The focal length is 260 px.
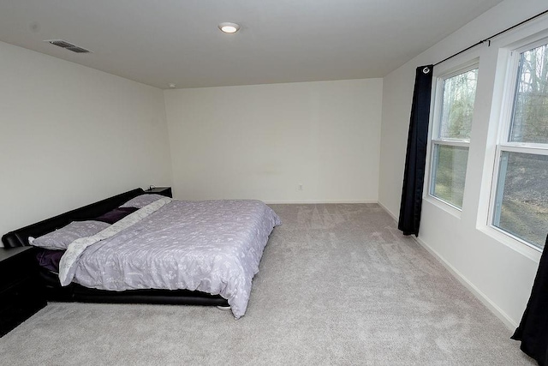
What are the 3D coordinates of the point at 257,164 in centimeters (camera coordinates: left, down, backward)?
(34, -39, -538)

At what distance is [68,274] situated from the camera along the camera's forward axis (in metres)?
2.24

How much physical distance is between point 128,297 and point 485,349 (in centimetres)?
276

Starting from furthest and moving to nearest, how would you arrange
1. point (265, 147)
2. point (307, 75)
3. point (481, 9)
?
point (265, 147) → point (307, 75) → point (481, 9)

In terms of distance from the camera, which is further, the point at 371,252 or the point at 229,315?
the point at 371,252

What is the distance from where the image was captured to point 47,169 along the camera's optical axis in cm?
283

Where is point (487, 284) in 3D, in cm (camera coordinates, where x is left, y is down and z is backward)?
(-176, 83, -215)

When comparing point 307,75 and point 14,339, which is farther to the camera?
point 307,75

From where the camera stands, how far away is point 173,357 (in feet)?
5.74

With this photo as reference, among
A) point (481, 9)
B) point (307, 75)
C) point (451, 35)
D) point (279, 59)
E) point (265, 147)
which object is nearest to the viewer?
point (481, 9)

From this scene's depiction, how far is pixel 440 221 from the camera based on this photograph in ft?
9.40

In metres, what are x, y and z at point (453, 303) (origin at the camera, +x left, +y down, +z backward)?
(-1.51, 1.01, -2.19)

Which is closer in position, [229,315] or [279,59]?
[229,315]

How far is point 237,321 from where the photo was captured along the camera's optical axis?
2072mm

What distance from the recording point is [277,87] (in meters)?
5.04

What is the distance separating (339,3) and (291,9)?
35cm

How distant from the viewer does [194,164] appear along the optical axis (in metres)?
5.54

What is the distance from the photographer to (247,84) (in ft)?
16.4

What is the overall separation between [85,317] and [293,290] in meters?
1.79

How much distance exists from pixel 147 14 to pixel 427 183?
3.37 meters

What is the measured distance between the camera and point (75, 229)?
258 cm

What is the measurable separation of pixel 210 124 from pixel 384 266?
4120 mm

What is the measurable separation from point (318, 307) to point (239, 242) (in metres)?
0.89
